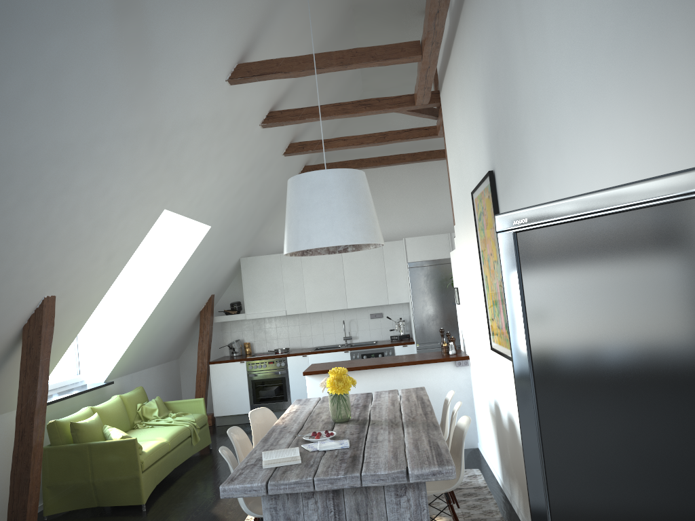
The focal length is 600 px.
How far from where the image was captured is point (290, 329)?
9.22m

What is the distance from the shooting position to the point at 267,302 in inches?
346

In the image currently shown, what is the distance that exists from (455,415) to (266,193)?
15.6ft

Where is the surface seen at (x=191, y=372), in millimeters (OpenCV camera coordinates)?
(-2414, 1723, 9288)

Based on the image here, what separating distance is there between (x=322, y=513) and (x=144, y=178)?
9.67 feet

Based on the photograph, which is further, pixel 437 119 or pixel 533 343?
pixel 437 119

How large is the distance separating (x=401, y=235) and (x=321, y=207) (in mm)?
5433

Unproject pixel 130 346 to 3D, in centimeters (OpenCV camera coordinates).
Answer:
(-249, 99, 692)

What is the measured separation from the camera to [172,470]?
6082 mm

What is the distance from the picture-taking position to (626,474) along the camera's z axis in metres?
0.78

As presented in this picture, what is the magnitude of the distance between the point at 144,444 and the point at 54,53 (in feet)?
12.5

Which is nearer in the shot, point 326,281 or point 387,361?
point 387,361

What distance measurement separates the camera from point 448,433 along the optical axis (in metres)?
4.43

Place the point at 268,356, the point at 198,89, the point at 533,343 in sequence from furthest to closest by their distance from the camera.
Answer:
1. the point at 268,356
2. the point at 198,89
3. the point at 533,343

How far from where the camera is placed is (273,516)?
3.07m

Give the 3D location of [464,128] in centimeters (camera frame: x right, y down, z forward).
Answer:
(92, -103, 472)

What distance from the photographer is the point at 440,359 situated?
6009 mm

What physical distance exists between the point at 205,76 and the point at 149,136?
64 cm

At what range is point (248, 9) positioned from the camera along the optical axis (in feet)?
15.0

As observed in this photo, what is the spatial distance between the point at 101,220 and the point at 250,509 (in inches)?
94.3

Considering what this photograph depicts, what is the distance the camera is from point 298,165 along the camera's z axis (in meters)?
8.61

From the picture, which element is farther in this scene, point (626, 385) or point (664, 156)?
point (664, 156)

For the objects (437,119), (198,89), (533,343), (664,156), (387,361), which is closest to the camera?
(533,343)
